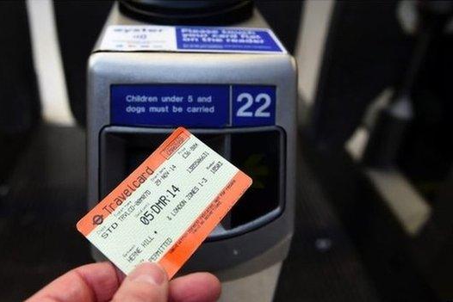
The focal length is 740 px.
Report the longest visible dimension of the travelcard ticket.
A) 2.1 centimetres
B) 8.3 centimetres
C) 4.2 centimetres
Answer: B) 8.3 centimetres
